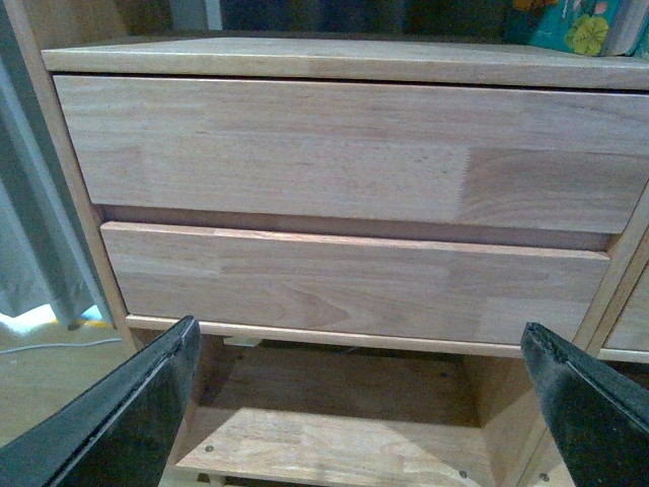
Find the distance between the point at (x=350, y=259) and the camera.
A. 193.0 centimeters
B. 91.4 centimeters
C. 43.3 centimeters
C
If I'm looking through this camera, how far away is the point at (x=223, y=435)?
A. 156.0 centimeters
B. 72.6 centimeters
B
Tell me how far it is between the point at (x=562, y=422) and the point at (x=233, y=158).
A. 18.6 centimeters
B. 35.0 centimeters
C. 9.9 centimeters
B
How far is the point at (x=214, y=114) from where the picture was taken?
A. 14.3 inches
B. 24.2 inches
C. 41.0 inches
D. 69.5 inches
A
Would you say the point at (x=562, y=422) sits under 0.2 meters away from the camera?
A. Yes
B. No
A
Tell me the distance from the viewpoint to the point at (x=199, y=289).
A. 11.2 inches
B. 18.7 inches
B
